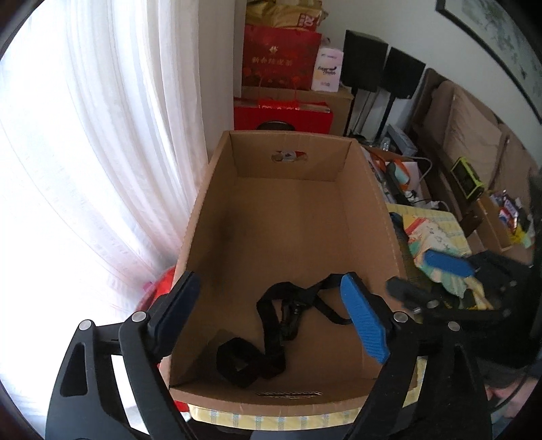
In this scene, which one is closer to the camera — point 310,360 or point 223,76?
point 310,360

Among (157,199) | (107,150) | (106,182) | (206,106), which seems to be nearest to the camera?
(107,150)

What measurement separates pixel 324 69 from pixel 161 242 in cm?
68.1

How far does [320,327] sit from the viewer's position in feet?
0.83

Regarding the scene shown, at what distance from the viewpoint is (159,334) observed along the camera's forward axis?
0.07 m

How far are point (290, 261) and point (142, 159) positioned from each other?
262 millimetres

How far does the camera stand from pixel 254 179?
41.7cm

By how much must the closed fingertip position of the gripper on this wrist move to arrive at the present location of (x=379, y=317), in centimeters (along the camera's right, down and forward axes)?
(4.9, 0.9, -5.5)

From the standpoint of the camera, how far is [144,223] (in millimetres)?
348

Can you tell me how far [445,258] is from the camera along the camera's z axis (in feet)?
0.48

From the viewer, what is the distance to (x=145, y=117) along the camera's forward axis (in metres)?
0.20

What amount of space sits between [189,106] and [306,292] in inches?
11.31

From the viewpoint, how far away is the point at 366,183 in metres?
0.28

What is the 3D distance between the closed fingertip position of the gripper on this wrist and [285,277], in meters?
0.18

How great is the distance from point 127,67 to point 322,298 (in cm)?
38.7

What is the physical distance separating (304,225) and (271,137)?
0.534ft

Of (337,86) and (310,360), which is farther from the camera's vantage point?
(337,86)

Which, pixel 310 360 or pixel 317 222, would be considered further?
pixel 317 222

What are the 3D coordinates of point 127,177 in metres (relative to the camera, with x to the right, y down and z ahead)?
(-0.207, -0.059, 0.250)

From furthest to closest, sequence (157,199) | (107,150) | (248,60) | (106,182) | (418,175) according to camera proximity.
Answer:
1. (418,175)
2. (248,60)
3. (157,199)
4. (106,182)
5. (107,150)

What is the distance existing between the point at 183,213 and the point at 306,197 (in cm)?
23.3

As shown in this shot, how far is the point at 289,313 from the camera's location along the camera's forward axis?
0.841 feet

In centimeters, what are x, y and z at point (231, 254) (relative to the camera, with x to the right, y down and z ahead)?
(-5.9, 5.5, 31.6)

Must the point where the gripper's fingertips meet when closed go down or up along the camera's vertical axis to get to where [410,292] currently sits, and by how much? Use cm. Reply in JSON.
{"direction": "down", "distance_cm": 2.0}

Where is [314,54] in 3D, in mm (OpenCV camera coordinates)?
(138, -497, 481)

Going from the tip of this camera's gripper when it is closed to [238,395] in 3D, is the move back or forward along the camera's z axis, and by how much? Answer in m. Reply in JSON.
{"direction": "forward", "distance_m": 0.029}

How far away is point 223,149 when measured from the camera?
12.19 inches
